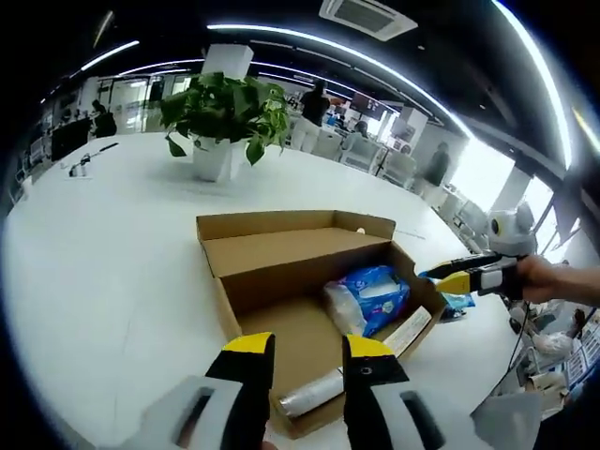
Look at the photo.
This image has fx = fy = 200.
1. ok so the point at (259, 350) and the point at (445, 170), which one is further away from the camera in this shot
The point at (445, 170)
2. I need to know which of the point at (280, 226) and the point at (331, 295) is farther from the camera.
The point at (280, 226)
3. The point at (344, 321) and the point at (383, 174): which one is nearer to the camera?
The point at (344, 321)
